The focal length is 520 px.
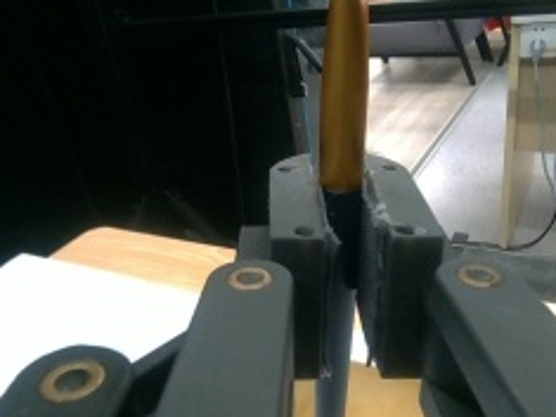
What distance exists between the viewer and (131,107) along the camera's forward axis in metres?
1.431

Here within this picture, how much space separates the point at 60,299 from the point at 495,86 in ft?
9.776

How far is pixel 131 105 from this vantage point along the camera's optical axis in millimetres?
1430

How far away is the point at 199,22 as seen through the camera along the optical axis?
1.244 meters

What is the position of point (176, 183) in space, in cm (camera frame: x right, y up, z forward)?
(-30.9, 7.5, 158.6)

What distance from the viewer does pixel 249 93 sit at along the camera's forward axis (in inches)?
54.97

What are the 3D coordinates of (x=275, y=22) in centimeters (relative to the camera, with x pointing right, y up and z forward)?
(-0.4, 41.5, 115.4)

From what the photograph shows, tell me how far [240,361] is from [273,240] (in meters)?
0.028

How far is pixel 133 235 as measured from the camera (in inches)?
25.38

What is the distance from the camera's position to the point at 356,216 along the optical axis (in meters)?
0.102

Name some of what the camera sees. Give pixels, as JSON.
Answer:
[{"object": "thin brush", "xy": [344, 62]}]

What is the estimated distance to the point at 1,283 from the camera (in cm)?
56.2

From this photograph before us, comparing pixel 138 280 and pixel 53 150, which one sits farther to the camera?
pixel 53 150

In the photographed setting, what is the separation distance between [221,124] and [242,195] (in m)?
0.221

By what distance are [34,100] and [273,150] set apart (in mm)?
635

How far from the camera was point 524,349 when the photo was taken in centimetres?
6.0

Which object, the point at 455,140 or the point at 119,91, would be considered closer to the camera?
the point at 119,91

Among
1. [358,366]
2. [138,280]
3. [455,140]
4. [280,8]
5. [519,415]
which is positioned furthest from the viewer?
[455,140]
